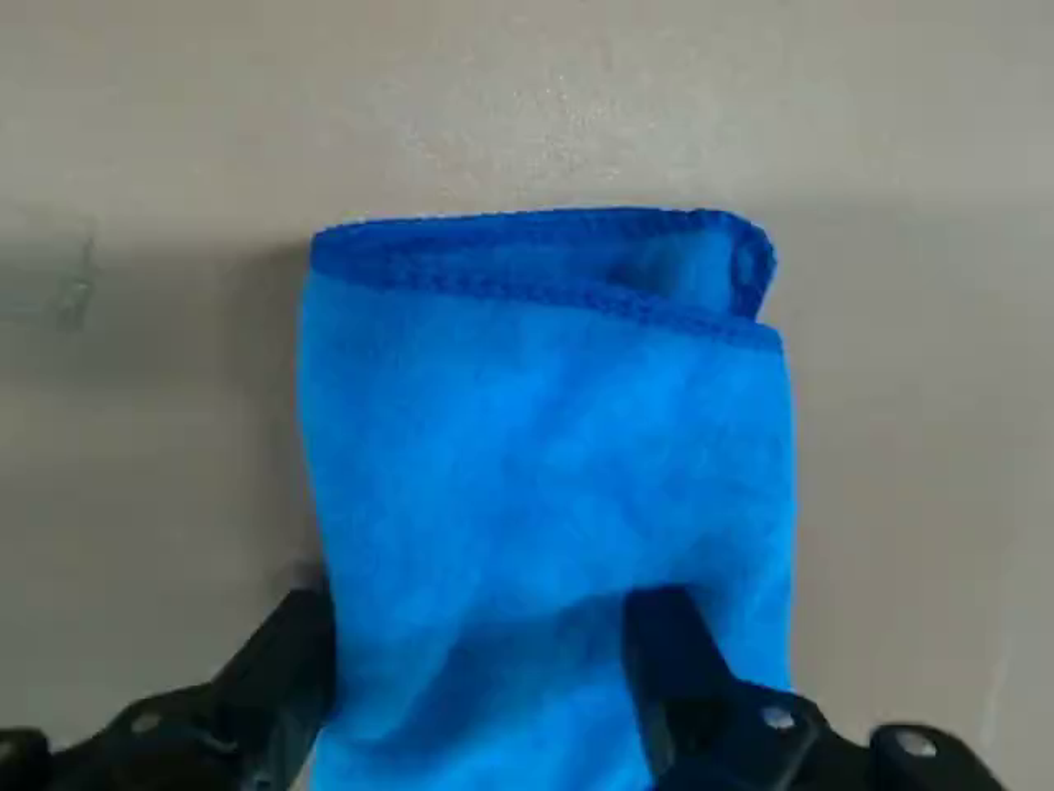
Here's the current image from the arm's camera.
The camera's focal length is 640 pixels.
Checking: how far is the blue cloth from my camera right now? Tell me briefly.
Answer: The camera is 12.8 cm from the blue cloth.
